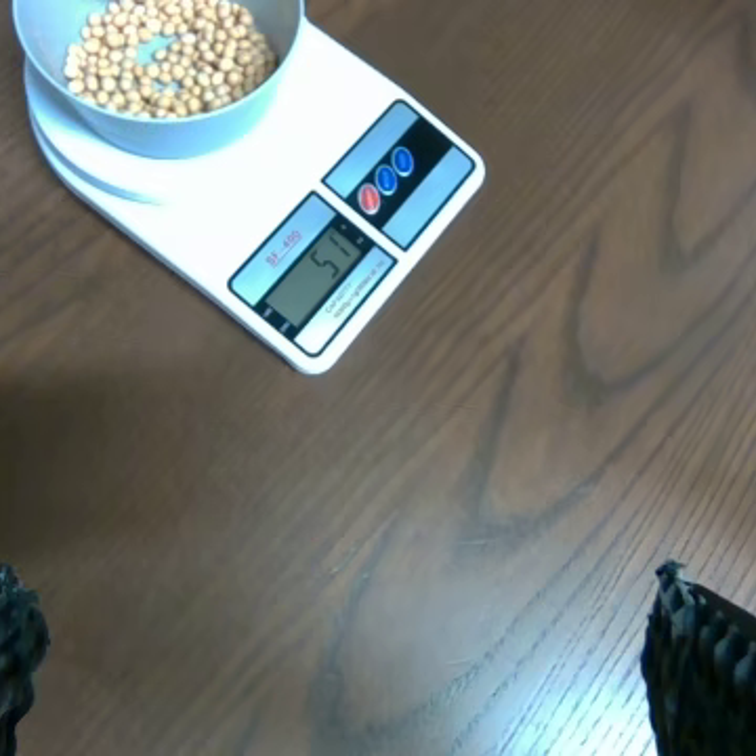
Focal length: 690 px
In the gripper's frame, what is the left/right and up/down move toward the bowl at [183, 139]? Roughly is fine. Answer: left 7 centimetres; up 4 centimetres
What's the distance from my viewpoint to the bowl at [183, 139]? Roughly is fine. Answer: ~29 centimetres
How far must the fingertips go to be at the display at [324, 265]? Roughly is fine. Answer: ~25 centimetres
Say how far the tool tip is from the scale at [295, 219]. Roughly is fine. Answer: ~27 centimetres
